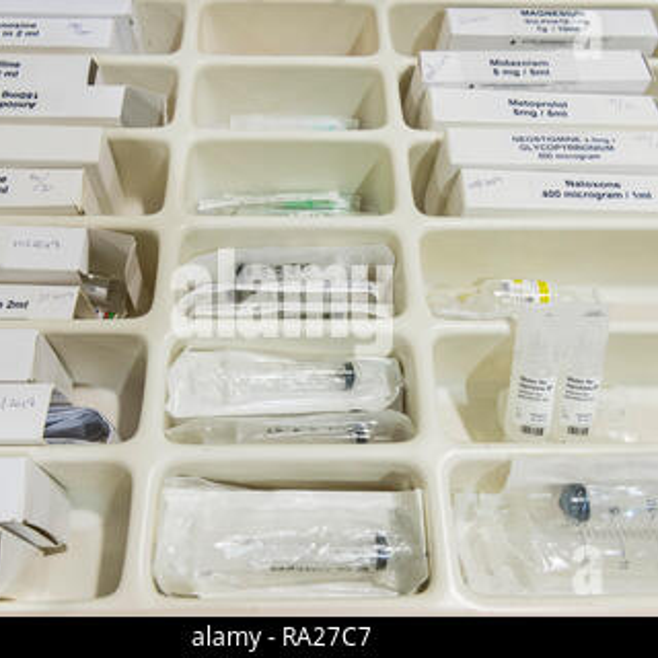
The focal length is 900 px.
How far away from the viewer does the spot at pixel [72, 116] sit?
around 49.0 centimetres
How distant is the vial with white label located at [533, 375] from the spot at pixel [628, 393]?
around 7.4 centimetres
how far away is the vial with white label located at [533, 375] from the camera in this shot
around 43.4 centimetres
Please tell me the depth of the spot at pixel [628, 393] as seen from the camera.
around 47.4 centimetres
